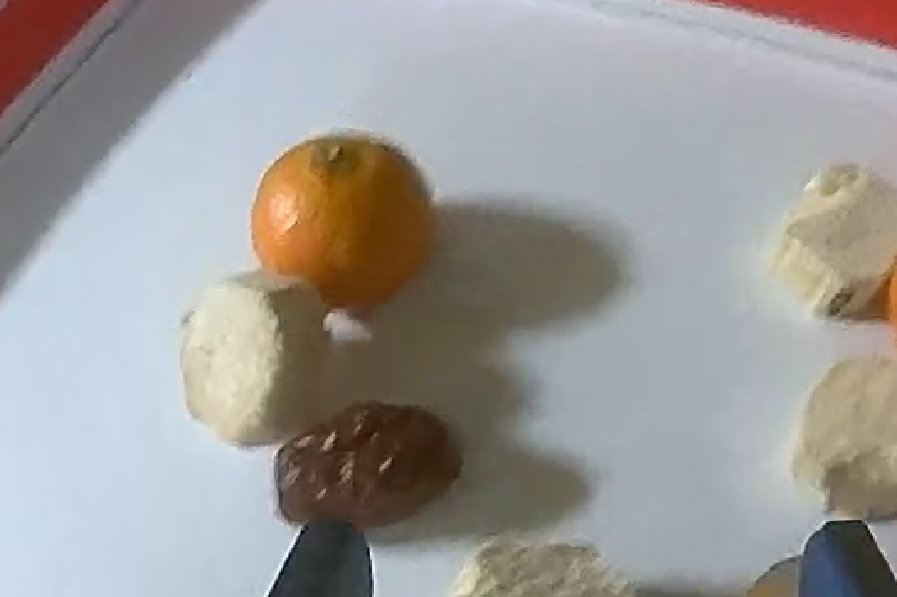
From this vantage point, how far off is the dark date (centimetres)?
About 15.6 cm.

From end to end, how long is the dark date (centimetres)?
About 2.9 cm.

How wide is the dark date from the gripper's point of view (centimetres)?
About 2.0 cm.

